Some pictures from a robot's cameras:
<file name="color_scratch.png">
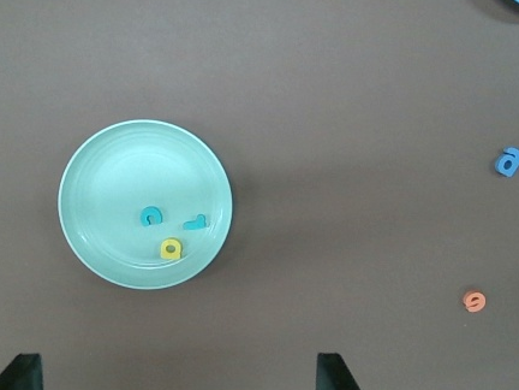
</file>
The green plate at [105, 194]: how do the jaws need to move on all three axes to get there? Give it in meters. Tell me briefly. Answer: Go 0.115 m left, 0.020 m up and 0.388 m forward.
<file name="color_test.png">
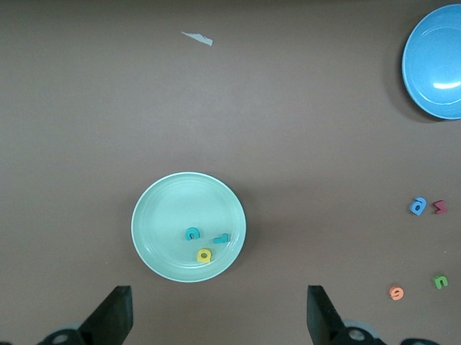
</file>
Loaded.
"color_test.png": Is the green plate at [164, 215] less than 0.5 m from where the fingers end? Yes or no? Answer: Yes.
